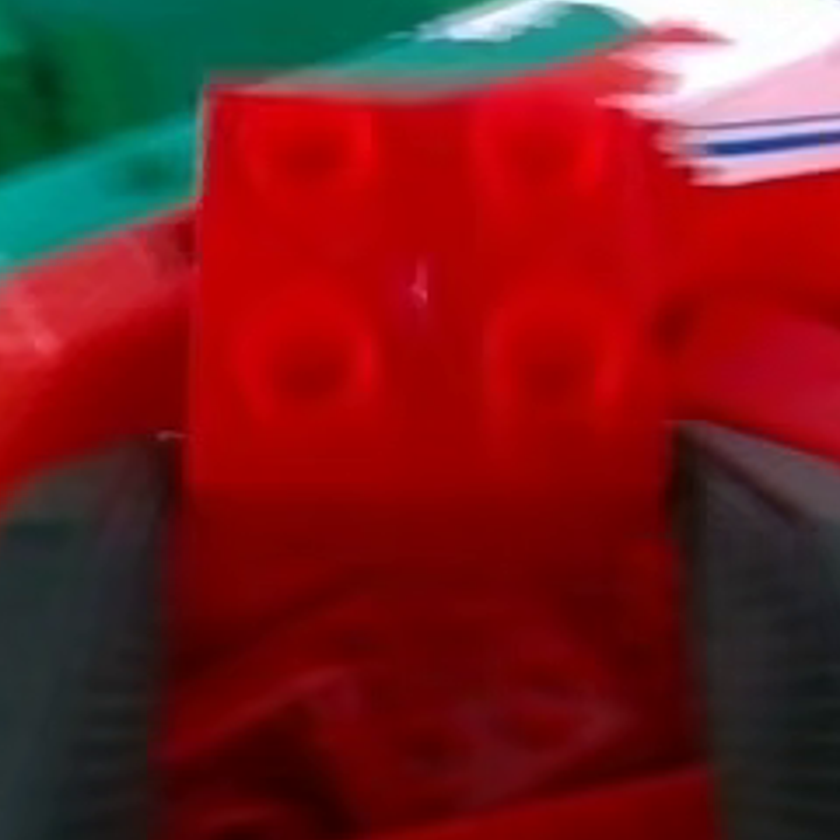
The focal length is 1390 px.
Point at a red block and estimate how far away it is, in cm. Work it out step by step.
Pixel: (428, 267)
Opposite edges: (196, 308), (655, 296)
Apparent size = sqrt((655 - 196)^2 + (308 - 296)^2) = 459 px
True size ≈ 3.1 cm
Distance = focal length * true size / apparent size = 1390 * 3.1 / 459 = 9.4 cm
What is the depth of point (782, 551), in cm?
7.7
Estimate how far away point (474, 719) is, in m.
0.129
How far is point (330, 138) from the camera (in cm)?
9.8
